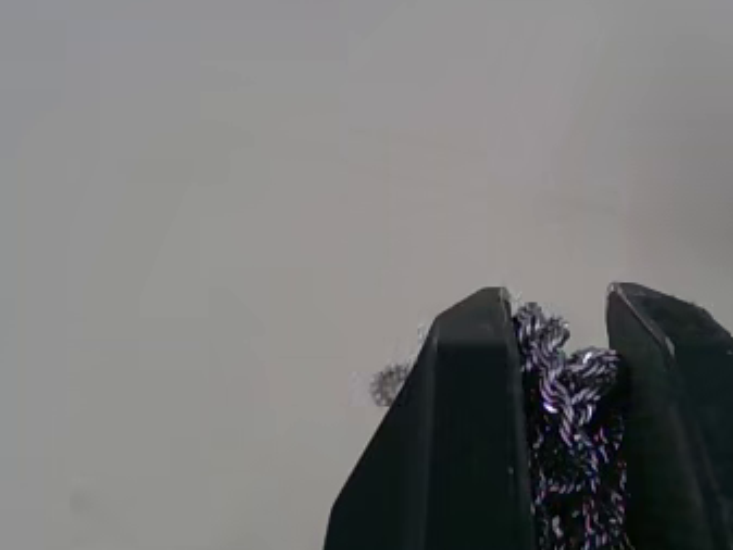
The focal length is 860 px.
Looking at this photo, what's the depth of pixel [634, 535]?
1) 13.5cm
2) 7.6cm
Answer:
2)
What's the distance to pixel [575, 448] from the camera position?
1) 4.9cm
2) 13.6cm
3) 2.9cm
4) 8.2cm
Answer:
4)
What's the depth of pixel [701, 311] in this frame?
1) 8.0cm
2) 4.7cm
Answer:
1)
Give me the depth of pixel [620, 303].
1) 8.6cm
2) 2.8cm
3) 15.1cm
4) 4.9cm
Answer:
1)
